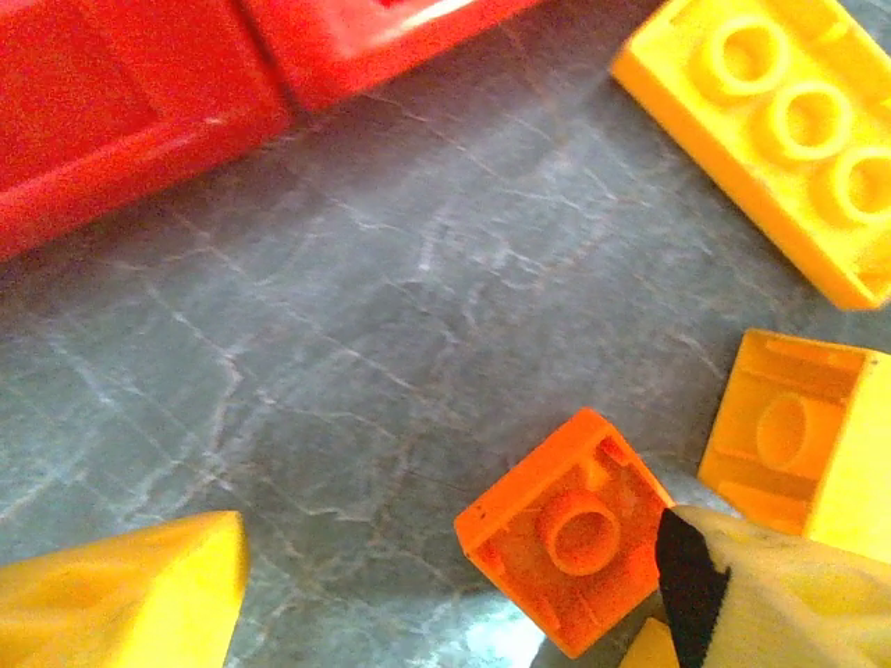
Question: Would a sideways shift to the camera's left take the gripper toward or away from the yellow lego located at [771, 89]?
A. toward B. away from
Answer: B

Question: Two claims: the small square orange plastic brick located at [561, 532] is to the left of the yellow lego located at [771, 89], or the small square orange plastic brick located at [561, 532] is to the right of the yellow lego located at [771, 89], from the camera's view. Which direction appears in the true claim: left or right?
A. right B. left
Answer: B

